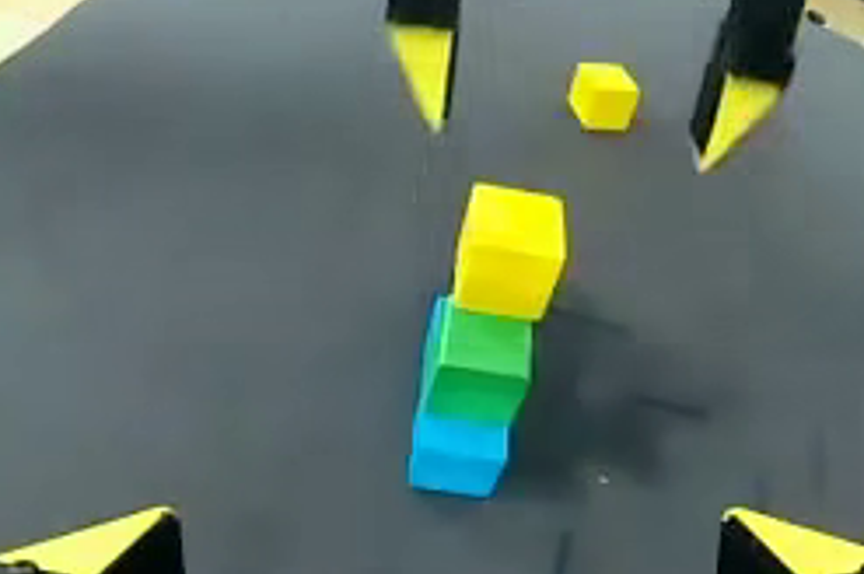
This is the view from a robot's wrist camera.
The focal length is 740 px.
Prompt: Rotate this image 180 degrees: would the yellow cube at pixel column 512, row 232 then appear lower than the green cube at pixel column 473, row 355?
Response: Yes.

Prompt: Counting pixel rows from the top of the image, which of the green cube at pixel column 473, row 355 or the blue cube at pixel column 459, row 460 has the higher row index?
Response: The blue cube.

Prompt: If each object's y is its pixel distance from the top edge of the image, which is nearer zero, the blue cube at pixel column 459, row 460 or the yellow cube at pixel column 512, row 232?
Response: The yellow cube.

